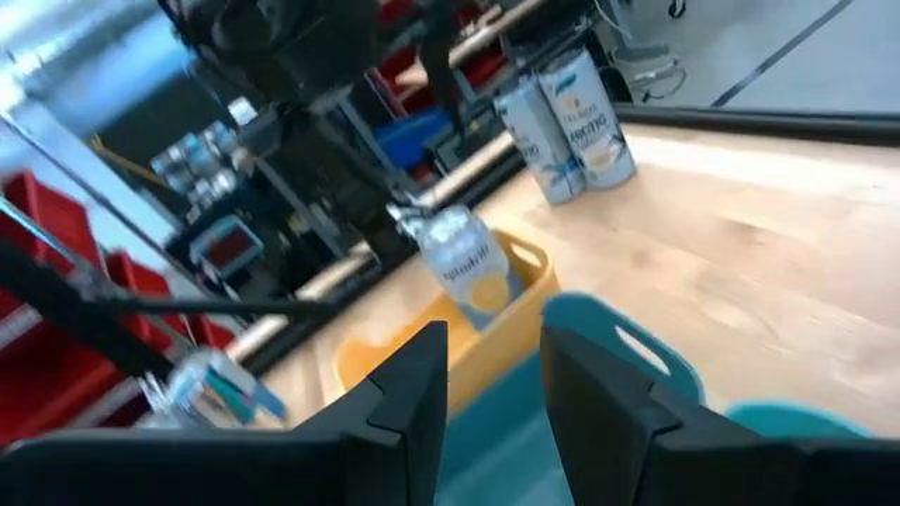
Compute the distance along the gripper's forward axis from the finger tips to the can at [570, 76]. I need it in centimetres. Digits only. 40.6
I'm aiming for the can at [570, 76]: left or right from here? right
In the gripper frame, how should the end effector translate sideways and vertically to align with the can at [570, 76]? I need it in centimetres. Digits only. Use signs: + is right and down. 11.0, -6.5
